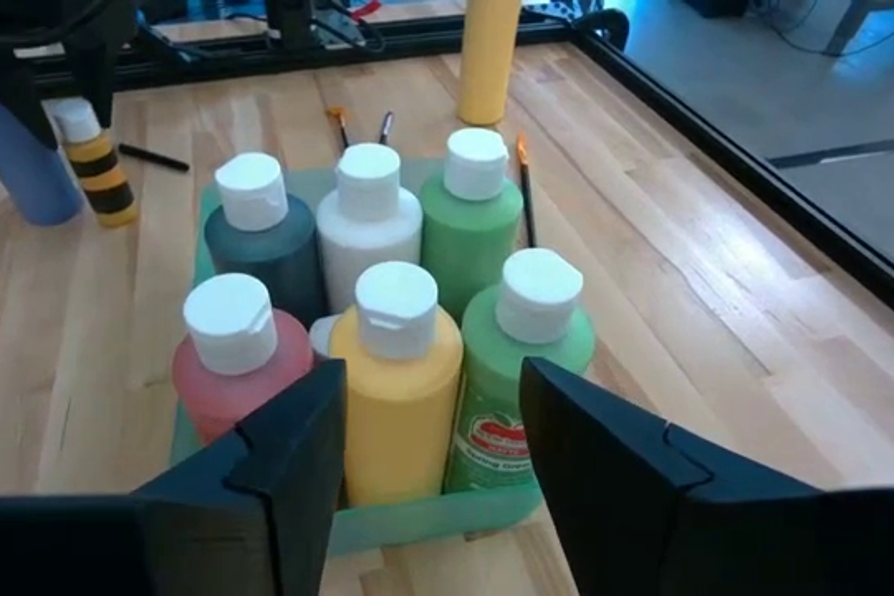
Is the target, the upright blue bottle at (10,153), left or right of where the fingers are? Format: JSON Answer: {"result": "left"}
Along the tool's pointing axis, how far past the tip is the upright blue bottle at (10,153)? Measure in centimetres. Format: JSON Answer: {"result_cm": 31.5}
